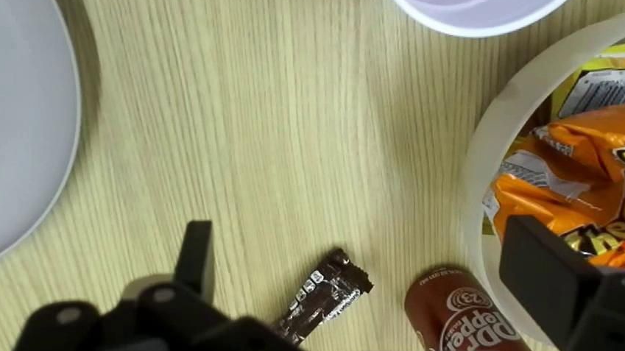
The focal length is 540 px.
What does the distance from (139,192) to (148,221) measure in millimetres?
21

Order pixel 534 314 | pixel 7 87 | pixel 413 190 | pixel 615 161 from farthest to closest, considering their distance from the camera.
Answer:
pixel 413 190 → pixel 7 87 → pixel 615 161 → pixel 534 314

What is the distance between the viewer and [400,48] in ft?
1.072

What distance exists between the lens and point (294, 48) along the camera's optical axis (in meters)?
0.318

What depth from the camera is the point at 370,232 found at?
373 millimetres

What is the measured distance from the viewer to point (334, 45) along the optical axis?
32.1 cm

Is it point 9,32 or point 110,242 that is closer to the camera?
point 9,32

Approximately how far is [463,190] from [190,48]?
0.652 ft

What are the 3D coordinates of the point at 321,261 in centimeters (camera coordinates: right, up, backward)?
(0.5, -5.9, -37.2)

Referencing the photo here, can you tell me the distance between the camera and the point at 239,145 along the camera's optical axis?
33.4 cm

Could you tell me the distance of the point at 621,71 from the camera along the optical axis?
0.285 m

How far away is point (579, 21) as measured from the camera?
343 millimetres

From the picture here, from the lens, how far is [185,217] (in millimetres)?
347

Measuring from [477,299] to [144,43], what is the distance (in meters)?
0.259

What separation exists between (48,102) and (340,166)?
18.1 cm

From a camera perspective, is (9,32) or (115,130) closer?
(9,32)

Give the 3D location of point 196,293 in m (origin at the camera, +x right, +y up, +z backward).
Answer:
(-0.027, -0.027, -0.123)

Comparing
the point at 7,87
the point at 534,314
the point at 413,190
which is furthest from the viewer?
the point at 413,190

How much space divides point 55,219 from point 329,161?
181 millimetres

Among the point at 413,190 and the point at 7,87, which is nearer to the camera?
the point at 7,87

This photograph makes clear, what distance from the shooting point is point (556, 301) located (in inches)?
5.48

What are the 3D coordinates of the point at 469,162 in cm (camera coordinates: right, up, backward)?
(9.1, 0.7, -32.9)

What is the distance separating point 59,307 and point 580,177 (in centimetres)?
25.1
